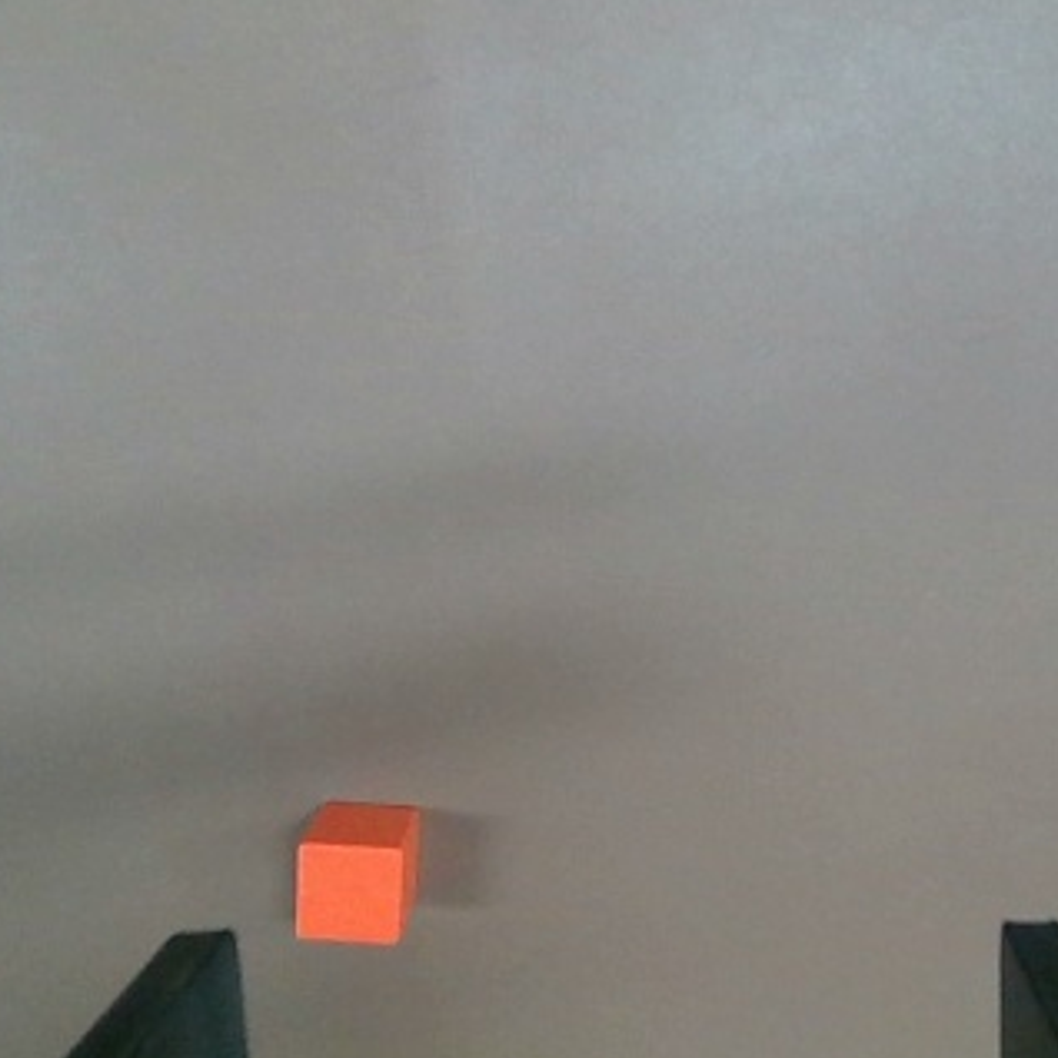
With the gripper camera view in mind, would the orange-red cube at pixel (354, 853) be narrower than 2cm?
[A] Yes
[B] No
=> B
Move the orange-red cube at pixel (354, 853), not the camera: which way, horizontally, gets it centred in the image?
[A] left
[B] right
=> B
